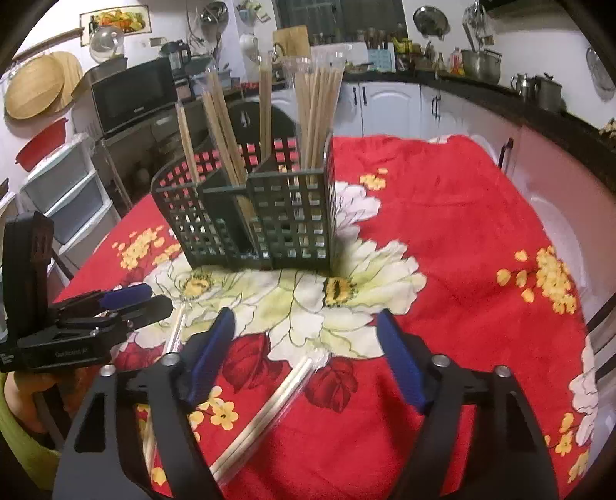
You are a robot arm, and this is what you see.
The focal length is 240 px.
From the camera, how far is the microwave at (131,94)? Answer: 615 mm.
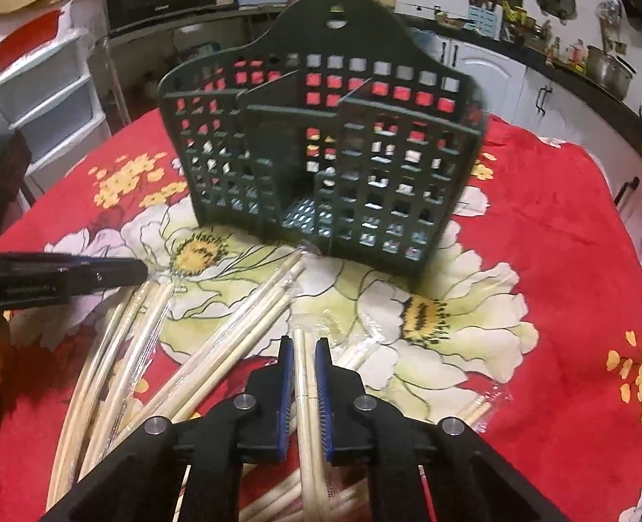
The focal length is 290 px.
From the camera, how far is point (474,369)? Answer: 132 mm.
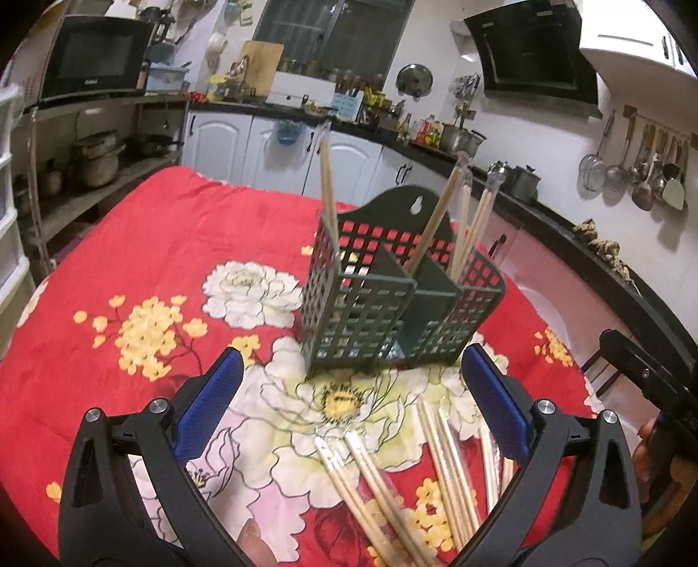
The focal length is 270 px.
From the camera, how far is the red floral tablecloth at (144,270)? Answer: 242 mm.
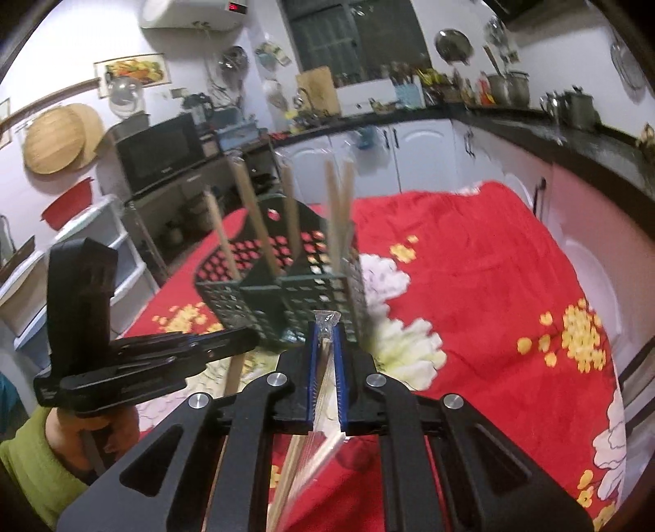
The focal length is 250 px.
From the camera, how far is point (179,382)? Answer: 114 mm.
